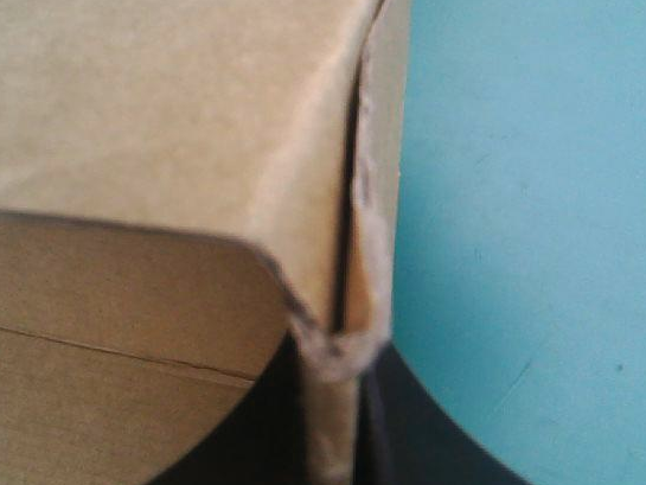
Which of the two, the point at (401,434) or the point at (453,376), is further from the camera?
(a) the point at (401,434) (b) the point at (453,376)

(b) the point at (453,376)

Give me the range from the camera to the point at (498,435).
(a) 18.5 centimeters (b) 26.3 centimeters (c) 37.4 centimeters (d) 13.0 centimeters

(b) 26.3 centimeters

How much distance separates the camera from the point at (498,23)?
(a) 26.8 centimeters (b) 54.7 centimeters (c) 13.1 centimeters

(a) 26.8 centimeters

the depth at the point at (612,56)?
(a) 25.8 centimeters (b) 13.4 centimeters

(a) 25.8 centimeters

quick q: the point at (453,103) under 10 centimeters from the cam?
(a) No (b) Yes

(a) No

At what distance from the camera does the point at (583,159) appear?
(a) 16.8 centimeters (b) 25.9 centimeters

(b) 25.9 centimeters

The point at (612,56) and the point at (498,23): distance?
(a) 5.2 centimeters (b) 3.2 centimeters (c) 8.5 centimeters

(a) 5.2 centimeters

